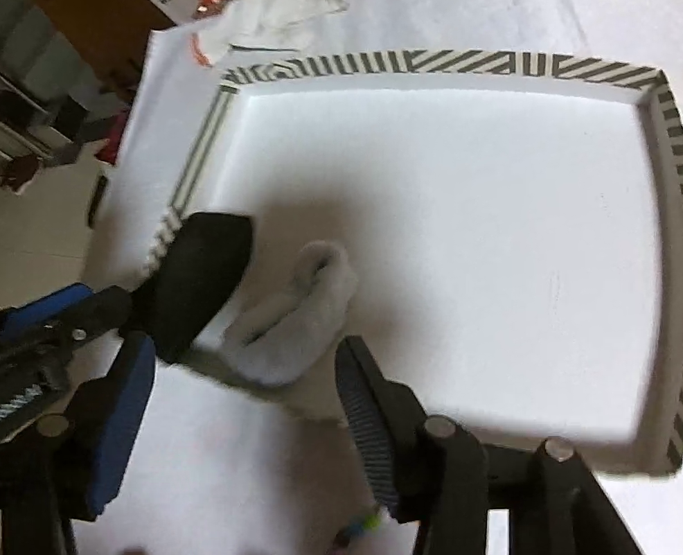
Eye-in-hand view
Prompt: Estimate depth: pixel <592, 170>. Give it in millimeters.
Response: about 224 mm

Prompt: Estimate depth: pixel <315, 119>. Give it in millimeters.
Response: about 299 mm

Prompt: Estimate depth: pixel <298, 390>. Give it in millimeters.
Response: about 235 mm

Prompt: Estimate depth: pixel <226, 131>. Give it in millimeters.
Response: about 309 mm

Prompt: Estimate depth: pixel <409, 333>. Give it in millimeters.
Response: about 231 mm

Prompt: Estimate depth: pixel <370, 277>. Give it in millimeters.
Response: about 248 mm

